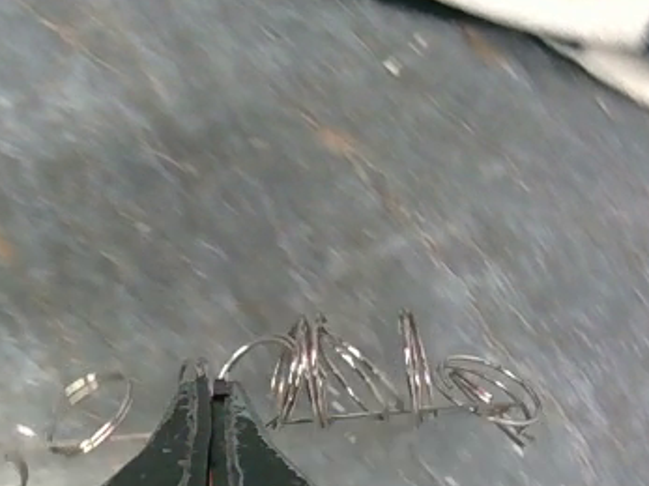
Camera distance of point (483, 219) in mm?

397 mm

Camera distance of point (438, 139) in mm?

415 mm

Camera distance of point (300, 79) in mm?

421 mm

Camera distance of point (77, 202) in mm?

372 mm

Camera distance of point (578, 100) in mm?

437 mm

Camera distance of point (303, 225) in mm?

383 mm

Camera-to-point (229, 371) range in mm?

345 mm

For the log: distance between point (229, 371) and point (303, 225) in mm?

80 mm

